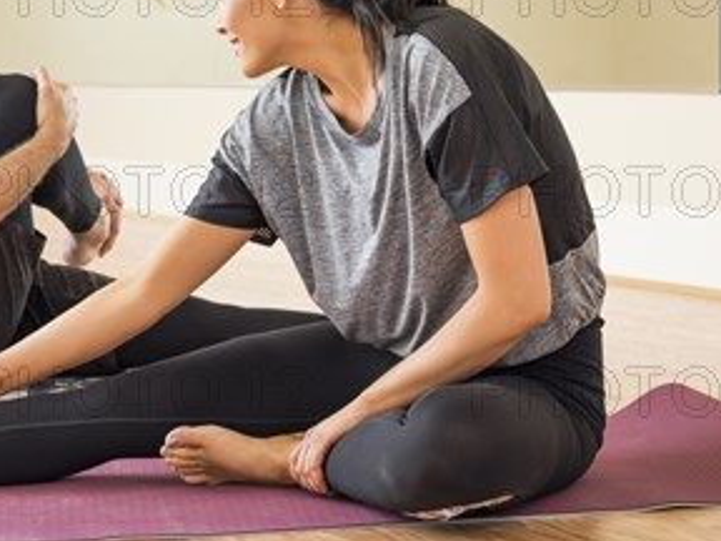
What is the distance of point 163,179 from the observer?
21.8ft

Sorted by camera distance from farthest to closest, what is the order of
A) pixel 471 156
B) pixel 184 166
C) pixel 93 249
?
pixel 184 166, pixel 93 249, pixel 471 156

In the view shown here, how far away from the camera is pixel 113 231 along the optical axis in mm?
3369

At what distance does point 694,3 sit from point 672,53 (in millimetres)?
142

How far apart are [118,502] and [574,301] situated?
2.01 feet

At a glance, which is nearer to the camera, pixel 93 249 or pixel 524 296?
pixel 524 296

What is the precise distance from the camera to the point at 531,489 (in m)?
2.32

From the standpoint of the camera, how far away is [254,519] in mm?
2323

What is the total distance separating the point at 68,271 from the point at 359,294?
108 centimetres

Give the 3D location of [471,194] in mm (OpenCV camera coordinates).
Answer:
(123, -85, 2165)

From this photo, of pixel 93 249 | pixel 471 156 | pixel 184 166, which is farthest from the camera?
pixel 184 166

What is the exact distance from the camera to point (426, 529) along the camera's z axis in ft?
7.56

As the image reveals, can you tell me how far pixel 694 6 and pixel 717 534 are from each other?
2.57m

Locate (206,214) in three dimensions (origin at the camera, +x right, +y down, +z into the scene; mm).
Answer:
(-195, -71, 2443)

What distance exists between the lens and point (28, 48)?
728 centimetres

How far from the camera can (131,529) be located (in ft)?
7.47

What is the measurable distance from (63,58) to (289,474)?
483 centimetres

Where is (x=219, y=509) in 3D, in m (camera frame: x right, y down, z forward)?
(-0.17, 0.29, 2.37)

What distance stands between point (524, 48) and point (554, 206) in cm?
296

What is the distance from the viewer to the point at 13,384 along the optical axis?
2.41 metres

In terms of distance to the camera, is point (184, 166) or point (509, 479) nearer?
point (509, 479)

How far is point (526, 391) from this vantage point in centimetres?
229
